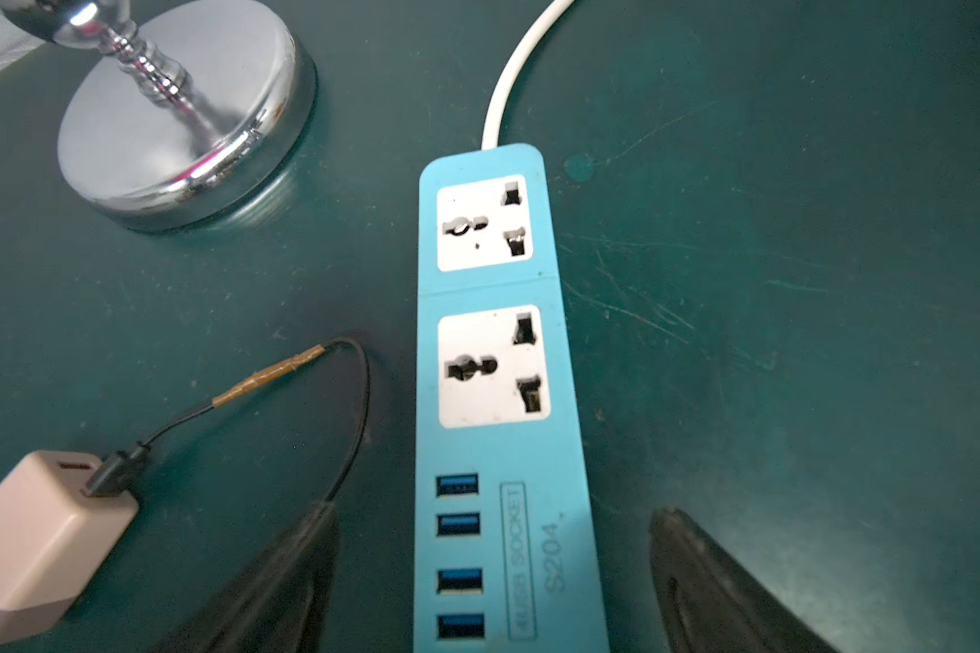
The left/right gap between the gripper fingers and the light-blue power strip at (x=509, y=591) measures 0.3 cm right.
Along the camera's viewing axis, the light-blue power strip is 9.3 cm out.
